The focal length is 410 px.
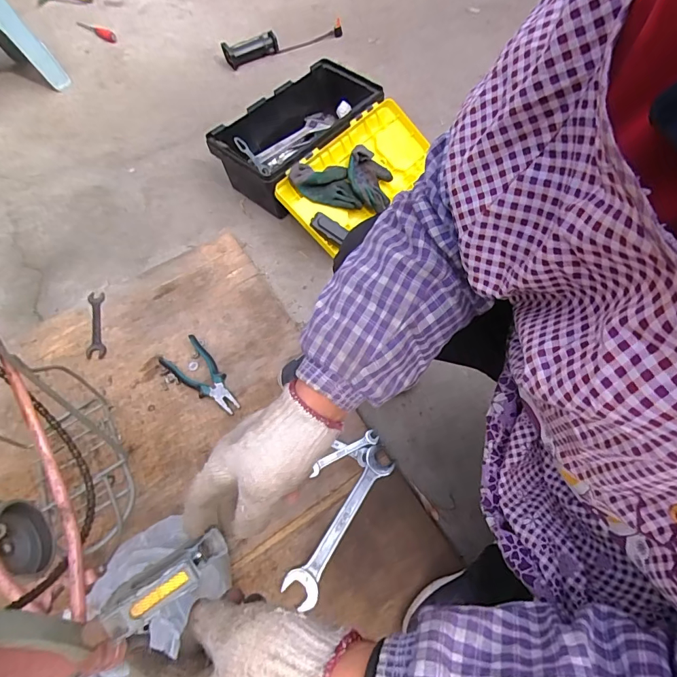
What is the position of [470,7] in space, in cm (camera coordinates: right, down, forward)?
(53.7, -133.3, 151.8)

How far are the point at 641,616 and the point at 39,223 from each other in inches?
53.58

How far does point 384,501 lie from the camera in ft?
2.425

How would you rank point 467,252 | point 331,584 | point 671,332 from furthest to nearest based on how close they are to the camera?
point 331,584 > point 467,252 > point 671,332

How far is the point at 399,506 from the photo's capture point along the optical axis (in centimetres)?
73.7

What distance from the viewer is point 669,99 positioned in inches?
5.57

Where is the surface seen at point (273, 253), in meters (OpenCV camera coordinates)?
(-0.154, -0.213, 1.016)

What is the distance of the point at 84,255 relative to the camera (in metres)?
1.051

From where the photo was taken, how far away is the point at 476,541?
2.352ft

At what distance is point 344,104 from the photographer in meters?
1.111

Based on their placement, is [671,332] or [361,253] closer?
[671,332]

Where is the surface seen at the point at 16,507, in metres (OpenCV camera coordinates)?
(-0.427, 0.225, 0.608)

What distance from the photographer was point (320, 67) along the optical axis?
1093 mm

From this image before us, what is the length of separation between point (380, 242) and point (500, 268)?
0.107 m

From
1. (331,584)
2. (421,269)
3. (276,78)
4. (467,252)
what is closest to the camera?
(467,252)

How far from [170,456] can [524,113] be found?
2.636 ft

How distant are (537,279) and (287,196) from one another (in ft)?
2.729

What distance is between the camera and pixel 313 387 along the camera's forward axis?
0.329 metres

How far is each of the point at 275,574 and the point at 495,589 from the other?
0.350 metres

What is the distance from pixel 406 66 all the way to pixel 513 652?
5.045 feet

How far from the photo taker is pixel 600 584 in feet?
1.033

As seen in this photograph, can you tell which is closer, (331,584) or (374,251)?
(374,251)

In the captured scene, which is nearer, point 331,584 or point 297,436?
point 297,436
